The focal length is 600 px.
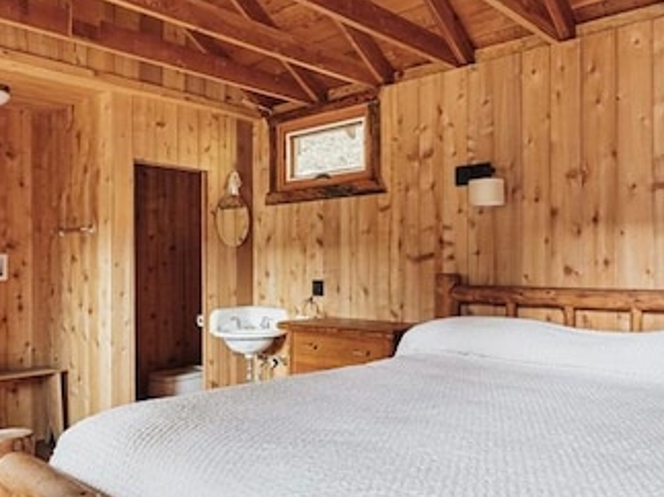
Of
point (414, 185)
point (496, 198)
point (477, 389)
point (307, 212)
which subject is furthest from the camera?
point (307, 212)

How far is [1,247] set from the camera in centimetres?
458

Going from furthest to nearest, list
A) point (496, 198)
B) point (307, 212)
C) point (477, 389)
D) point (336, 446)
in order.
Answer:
1. point (307, 212)
2. point (496, 198)
3. point (477, 389)
4. point (336, 446)

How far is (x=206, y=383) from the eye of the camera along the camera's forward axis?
15.7 ft

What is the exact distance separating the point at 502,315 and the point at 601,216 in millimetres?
737

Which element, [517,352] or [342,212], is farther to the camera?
[342,212]

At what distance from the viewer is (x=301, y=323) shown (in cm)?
380

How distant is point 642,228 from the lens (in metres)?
2.78

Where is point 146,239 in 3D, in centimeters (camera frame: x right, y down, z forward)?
(-165, -8, 553)

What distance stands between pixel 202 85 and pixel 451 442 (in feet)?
12.4

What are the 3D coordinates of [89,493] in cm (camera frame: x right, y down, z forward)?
(-49, 50, 126)

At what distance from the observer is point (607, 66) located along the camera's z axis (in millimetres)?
2929

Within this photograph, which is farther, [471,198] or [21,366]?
[21,366]

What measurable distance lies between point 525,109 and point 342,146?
55.6 inches

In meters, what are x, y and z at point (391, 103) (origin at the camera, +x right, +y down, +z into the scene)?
(0.41, -0.96, 3.93)

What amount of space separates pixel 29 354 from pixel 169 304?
1247 mm

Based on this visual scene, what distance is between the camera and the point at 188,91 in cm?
446

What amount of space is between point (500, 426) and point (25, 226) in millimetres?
4224

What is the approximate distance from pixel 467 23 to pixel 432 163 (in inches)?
33.1

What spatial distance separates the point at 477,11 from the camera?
11.1ft

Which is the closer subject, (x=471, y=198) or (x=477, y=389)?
(x=477, y=389)

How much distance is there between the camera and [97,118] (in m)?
4.30

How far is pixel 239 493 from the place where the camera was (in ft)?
3.74
